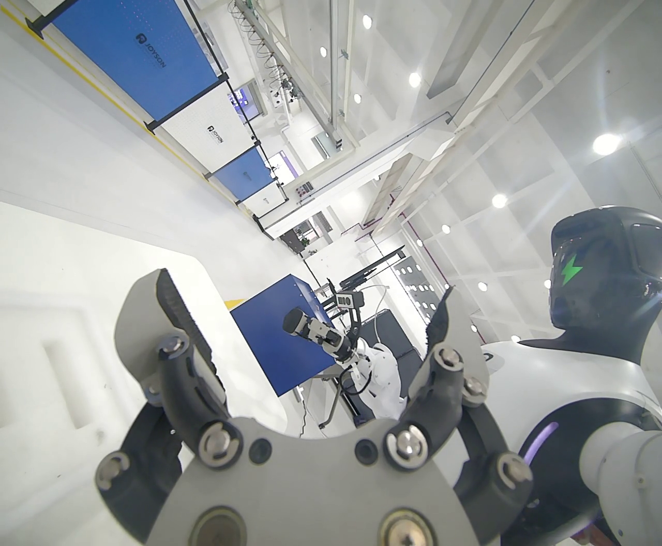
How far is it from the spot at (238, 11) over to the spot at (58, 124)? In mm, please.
Somewhere around 5143mm.
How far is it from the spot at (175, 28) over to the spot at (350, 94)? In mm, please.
Somewhere around 4162mm.
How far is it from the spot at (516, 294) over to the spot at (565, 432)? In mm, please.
Somewhere around 6005mm.
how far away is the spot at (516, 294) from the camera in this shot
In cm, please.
492.6cm from the camera.
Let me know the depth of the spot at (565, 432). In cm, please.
Roughly 27.8cm from the viewpoint.
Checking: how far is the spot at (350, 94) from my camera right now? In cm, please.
It's roughly 532.3cm from the lens.
